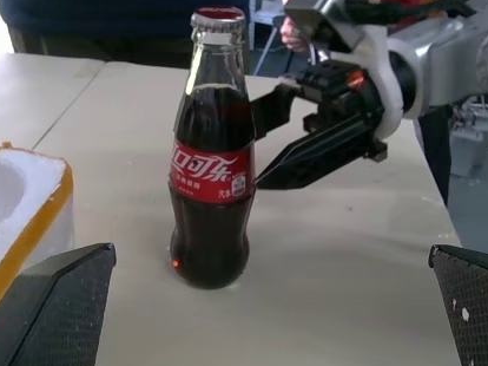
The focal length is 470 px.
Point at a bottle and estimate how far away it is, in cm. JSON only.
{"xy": [211, 181], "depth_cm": 27.9}
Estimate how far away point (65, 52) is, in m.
0.78
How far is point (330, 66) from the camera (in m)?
0.33
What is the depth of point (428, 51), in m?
0.33
